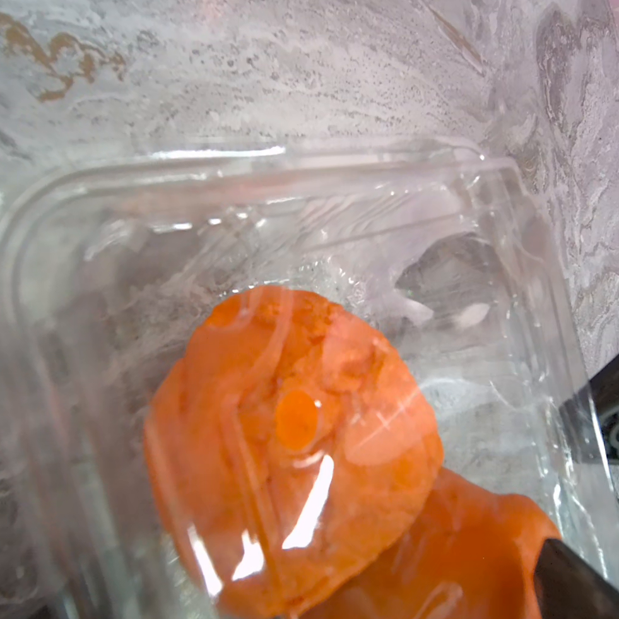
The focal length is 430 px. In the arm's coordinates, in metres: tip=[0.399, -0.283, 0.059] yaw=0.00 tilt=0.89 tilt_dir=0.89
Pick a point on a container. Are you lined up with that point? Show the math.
Container: at (110, 252)
Spot straight below the gripper: (336, 561)
Error right in the picture ≈ -0.044 m
Error up in the picture ≈ 0.071 m
Picture right, in the arm's axes = (cos(yaw), sin(yaw)) = (cos(0.00), sin(0.00)) = (1.000, 0.000)
Picture up, in the arm's axes = (-sin(yaw), cos(yaw)) = (0.000, 1.000)
Move = error right · picture right + error up · picture up = -0.044 · (1.000, 0.000) + 0.071 · (0.000, 1.000) = (-0.044, 0.071) m
New position = tip + move = (0.399, -0.283) + (-0.044, 0.071) = (0.355, -0.212) m
Length of the move = √((-0.044)² + 0.071²) = 0.084 m
Lined up (within 0.02 m)? 0.084 ≥ 0.02, so no
